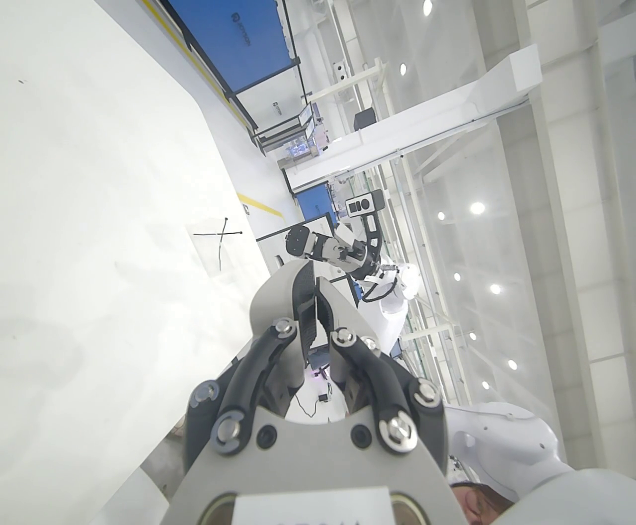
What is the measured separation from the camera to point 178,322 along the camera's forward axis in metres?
0.281

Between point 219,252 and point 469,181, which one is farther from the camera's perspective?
point 469,181

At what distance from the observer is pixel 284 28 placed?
207.3 centimetres

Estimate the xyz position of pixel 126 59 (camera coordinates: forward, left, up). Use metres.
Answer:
(0.330, 0.289, 0.331)

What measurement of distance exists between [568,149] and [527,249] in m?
1.200

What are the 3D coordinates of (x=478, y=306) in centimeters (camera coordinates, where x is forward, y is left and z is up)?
(395.6, -289.9, -52.5)

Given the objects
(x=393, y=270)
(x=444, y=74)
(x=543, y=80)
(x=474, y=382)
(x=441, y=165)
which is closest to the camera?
(x=393, y=270)

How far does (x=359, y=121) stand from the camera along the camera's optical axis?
375.1cm

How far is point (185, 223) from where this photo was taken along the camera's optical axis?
35.7 centimetres

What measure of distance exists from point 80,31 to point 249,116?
3.333m

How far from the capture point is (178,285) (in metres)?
0.301

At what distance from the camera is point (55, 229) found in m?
0.186

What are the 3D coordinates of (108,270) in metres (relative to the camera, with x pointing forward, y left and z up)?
(0.218, 0.205, 0.006)

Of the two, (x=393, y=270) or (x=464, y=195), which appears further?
(x=464, y=195)

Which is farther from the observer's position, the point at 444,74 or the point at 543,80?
the point at 444,74

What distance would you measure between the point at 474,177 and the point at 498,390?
376.5 cm

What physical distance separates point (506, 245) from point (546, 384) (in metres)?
2.061

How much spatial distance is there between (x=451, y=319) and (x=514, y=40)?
4.335 m

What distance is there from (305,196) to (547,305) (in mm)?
4185

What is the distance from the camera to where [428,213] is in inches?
176.80

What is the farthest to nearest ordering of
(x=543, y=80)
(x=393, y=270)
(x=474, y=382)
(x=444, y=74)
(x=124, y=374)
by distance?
1. (x=474, y=382)
2. (x=444, y=74)
3. (x=543, y=80)
4. (x=393, y=270)
5. (x=124, y=374)

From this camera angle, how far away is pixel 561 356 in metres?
2.833

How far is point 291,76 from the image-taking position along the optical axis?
8.495 ft
